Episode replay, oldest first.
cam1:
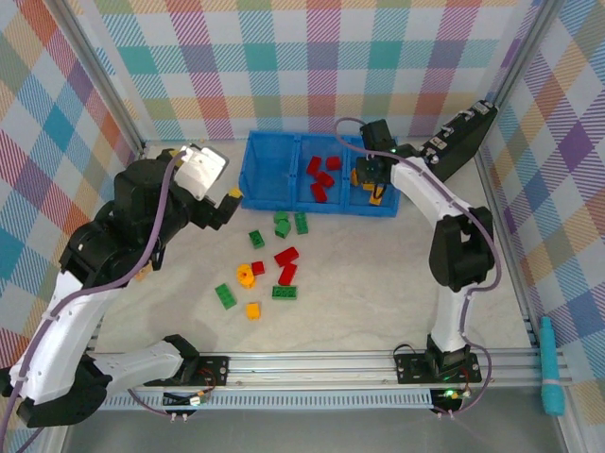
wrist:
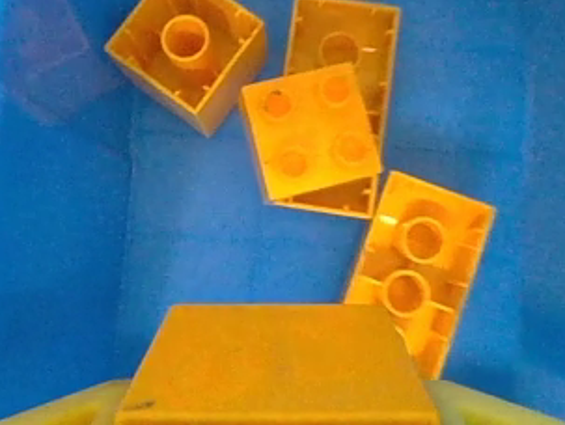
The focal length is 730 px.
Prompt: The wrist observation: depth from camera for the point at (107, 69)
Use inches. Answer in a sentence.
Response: That's 7.8 inches.

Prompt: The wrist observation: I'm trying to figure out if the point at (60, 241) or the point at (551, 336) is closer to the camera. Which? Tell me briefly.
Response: The point at (60, 241), it seems.

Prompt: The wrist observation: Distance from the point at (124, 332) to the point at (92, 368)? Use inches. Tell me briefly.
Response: Estimated: 1.0 inches.

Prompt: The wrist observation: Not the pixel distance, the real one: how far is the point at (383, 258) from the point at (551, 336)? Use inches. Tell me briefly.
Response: Straight line: 2.0 inches.

